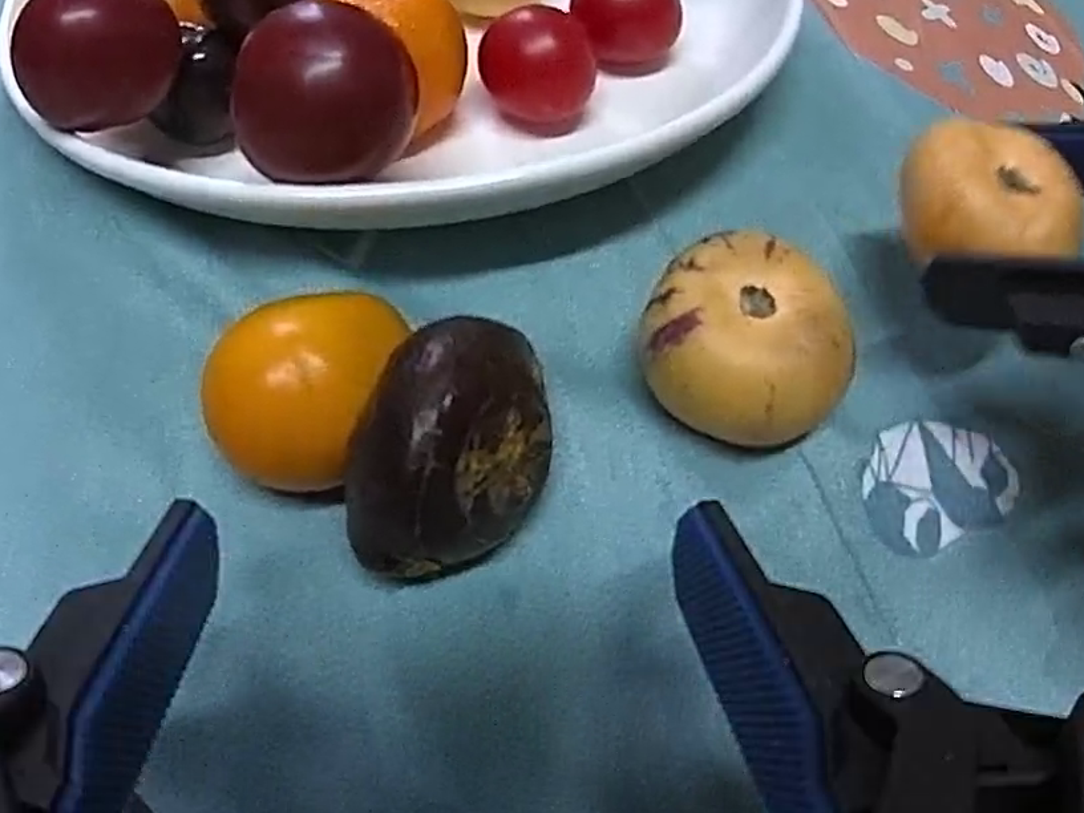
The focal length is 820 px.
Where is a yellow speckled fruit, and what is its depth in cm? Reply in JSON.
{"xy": [749, 338], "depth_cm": 14.8}
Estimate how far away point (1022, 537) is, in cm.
14.6
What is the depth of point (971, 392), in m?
0.170
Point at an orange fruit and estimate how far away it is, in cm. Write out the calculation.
Pixel: (291, 387)
Opposite edges: (248, 481), (332, 293)
Span in the image = sqrt((332 - 248)^2 + (481 - 293)^2) = 206 px
True span: about 3.7 cm
Depth = focal length * true span / span in the image = 820 * 3.7 / 206 = 14.7 cm
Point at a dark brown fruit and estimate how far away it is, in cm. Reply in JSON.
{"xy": [451, 447], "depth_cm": 12.5}
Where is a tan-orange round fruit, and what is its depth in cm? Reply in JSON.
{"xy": [991, 194], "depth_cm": 14.1}
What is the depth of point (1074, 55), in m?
0.268
